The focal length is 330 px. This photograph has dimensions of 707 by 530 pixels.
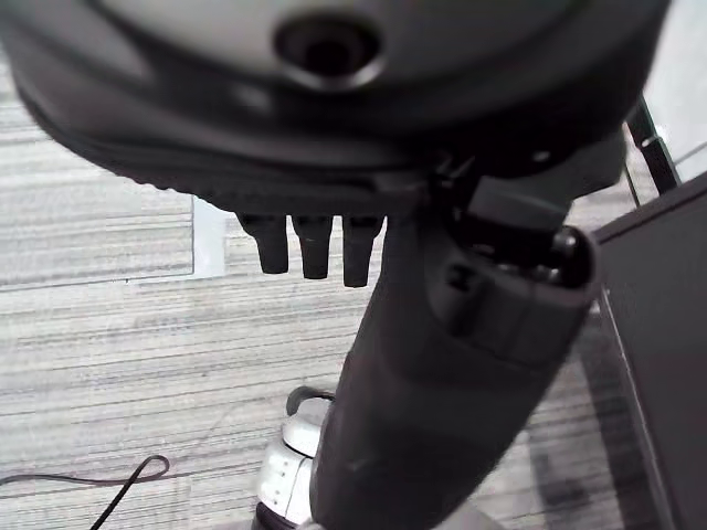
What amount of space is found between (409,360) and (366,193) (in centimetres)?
3.5

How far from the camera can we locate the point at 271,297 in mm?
665

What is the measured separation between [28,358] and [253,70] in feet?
2.612

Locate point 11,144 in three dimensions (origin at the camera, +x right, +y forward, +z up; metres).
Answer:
(-0.729, 0.698, 0.279)

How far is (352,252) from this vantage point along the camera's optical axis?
0.134 meters

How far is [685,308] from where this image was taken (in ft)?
1.135

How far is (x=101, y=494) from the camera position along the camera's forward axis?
0.528 meters

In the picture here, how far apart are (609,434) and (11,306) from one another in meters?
1.158

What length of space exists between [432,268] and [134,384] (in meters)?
0.694

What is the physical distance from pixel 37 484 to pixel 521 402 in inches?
30.00

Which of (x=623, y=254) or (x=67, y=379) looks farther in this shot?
(x=67, y=379)

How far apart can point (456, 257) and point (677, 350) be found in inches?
17.78

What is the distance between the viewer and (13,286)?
24.36 inches

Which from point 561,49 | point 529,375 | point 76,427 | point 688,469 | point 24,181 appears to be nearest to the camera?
point 561,49

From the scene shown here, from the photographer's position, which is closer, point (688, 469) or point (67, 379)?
point (688, 469)

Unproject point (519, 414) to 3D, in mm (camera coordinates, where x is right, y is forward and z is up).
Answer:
(33, 68, -28)

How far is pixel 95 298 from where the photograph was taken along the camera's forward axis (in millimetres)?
629

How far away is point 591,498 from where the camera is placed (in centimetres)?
62.2

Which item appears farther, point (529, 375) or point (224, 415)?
point (224, 415)

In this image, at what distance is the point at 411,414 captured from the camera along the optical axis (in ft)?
0.252

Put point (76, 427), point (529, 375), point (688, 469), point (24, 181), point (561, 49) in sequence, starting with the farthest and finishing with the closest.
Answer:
point (24, 181), point (76, 427), point (688, 469), point (529, 375), point (561, 49)

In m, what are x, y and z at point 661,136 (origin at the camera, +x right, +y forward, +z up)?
(0.752, 0.820, 0.343)

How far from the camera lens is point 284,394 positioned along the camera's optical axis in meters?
0.611
